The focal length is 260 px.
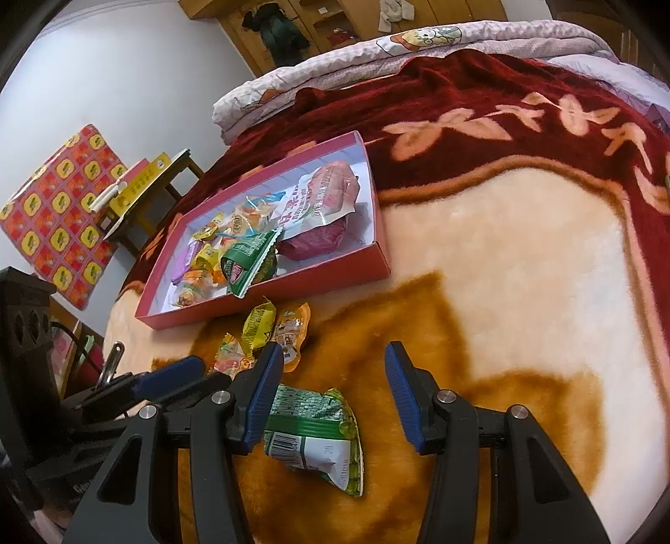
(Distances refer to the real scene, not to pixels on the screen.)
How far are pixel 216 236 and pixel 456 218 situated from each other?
0.27 metres

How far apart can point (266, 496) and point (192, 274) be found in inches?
8.16

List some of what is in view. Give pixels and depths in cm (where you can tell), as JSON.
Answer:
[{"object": "patterned board", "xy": [55, 209]}, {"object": "small wooden table", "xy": [150, 191], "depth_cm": 99.7}, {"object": "pink tray", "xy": [327, 276], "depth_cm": 15.9}, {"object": "green-white pack", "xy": [318, 427], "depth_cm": 9.8}]

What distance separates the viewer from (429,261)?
0.16 metres

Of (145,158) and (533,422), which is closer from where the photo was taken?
(533,422)

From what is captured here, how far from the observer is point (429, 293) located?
14.5 cm

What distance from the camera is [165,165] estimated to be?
1129mm

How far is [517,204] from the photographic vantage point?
14.9 centimetres

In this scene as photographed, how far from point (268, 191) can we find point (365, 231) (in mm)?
165

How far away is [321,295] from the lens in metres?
0.18

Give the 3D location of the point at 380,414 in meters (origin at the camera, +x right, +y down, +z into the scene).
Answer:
(0.023, 0.068, 0.118)

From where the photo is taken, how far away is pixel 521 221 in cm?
14.0

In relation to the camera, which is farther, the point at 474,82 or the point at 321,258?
the point at 474,82

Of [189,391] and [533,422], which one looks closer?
[533,422]

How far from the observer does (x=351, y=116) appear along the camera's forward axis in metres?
0.42

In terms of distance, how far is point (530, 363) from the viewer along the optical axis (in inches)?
3.82

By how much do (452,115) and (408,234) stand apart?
235mm

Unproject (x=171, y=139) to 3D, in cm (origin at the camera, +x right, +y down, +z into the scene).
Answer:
(-127.1, -109.0, 146.3)
